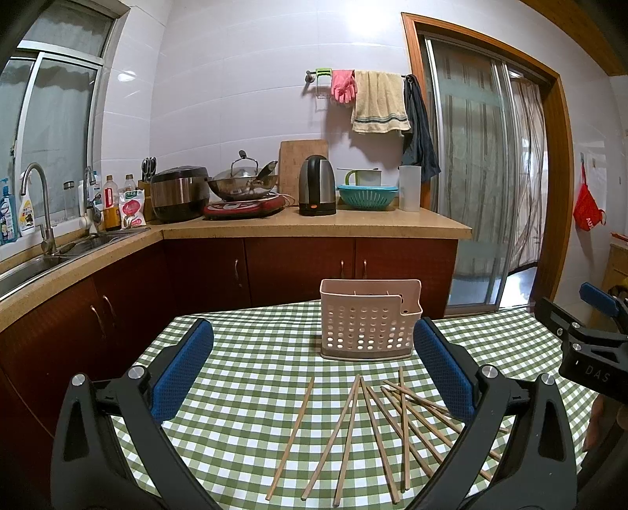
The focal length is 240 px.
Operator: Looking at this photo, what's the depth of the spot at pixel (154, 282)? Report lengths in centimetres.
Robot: 77.4 cm
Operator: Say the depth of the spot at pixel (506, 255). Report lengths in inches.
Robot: 55.0 in
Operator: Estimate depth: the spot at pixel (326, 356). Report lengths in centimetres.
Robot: 44.2 cm
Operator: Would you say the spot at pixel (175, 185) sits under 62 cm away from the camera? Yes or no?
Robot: No
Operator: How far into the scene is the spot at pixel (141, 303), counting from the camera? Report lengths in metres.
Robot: 0.688 m
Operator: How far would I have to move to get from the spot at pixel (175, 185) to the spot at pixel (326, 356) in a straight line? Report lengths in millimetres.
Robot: 902 mm
